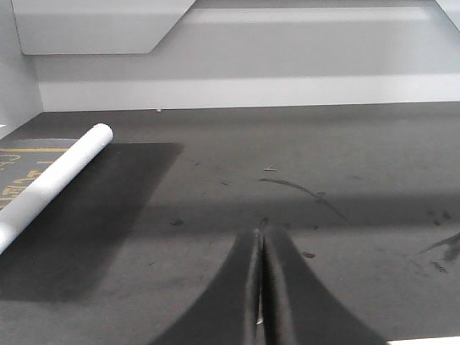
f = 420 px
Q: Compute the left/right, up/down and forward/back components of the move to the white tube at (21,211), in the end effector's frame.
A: left 26.0 cm, down 16.2 cm and forward 30.9 cm
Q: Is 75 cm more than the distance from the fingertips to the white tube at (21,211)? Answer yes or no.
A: yes
